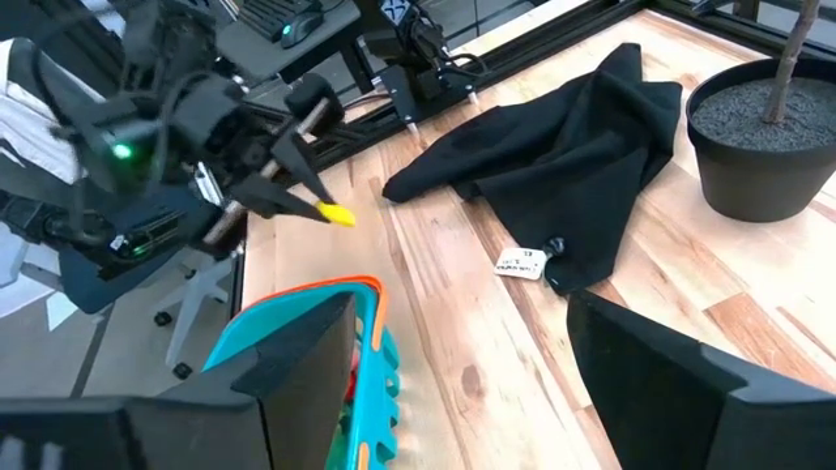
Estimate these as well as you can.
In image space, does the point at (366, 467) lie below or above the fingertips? below
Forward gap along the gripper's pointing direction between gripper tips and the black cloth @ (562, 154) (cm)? 38.7 centimetres
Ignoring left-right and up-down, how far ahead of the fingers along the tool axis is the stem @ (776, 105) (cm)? 24.7 centimetres
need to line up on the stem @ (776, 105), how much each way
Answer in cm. 26.2 centimetres right, 3.6 centimetres up
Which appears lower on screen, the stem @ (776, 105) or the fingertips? the fingertips
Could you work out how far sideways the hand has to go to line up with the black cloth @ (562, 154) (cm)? 14.4 centimetres right
